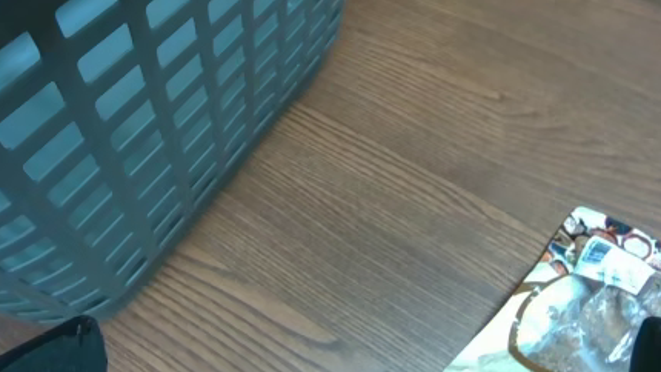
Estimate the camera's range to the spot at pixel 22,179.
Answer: 18.8 centimeters
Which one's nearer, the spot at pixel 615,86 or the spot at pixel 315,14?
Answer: The spot at pixel 315,14
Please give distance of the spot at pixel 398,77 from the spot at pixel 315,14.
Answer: 14.1 centimeters
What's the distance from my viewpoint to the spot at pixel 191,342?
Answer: 34.5 centimeters
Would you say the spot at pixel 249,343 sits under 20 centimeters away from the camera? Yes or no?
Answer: No
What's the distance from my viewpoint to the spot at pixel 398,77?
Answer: 48.3 centimeters
